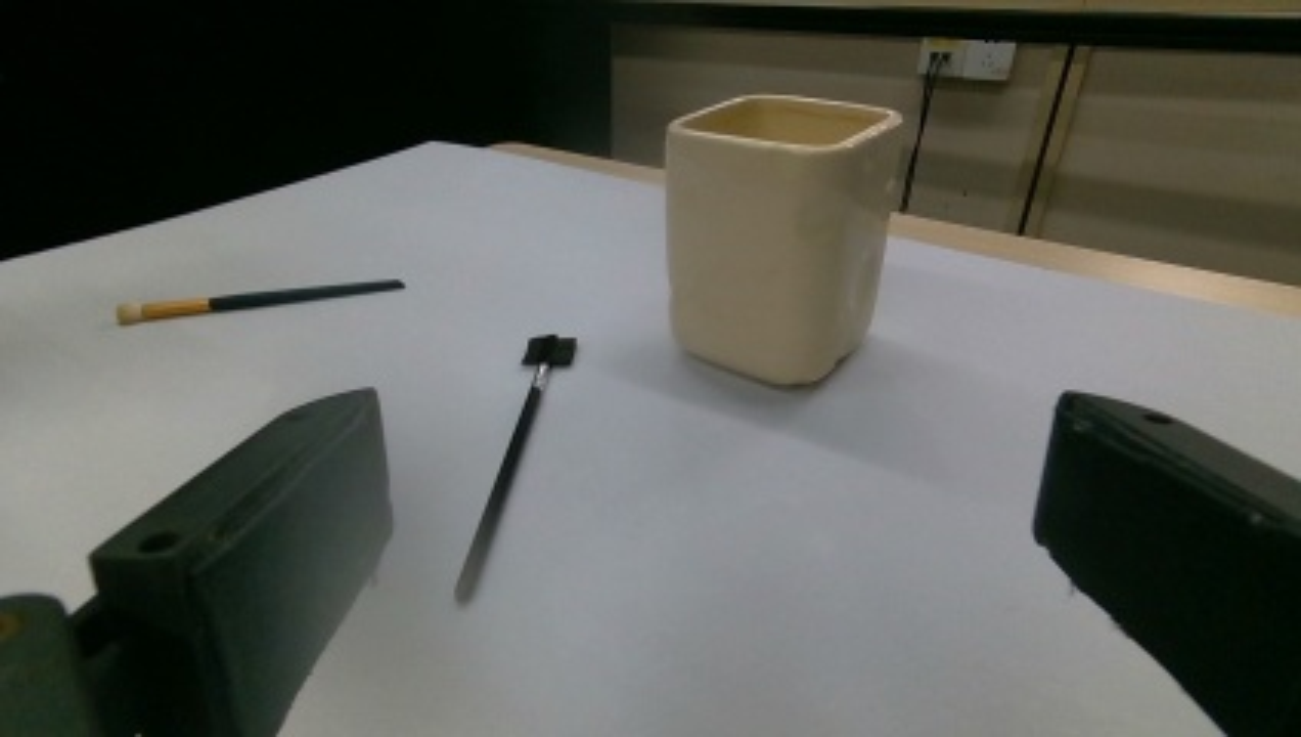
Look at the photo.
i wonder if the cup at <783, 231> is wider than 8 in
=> No.
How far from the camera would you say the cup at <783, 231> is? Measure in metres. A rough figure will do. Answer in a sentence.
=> Seen from the camera, the cup at <783, 231> lies at a depth of 0.26 m.
